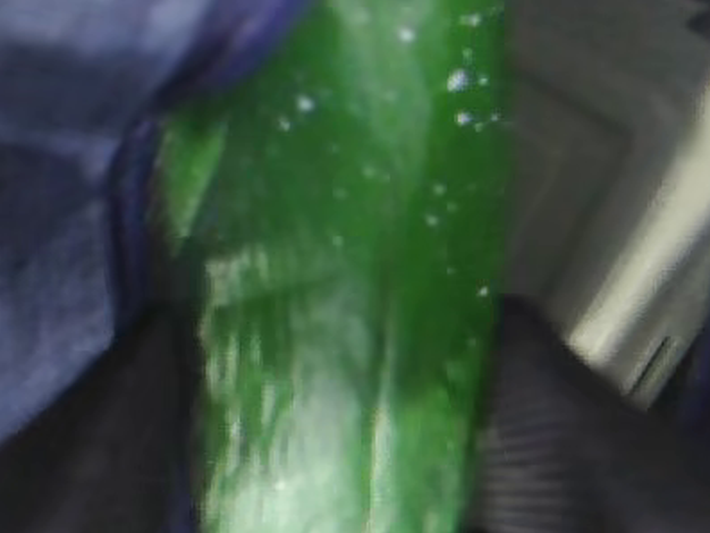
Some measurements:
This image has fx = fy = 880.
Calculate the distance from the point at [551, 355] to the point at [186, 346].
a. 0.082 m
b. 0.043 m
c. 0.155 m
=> b. 0.043 m
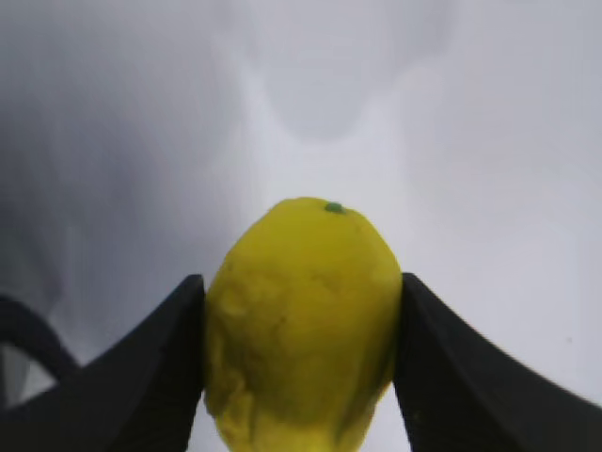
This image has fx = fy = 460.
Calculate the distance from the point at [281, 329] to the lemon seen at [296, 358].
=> 0.007 m
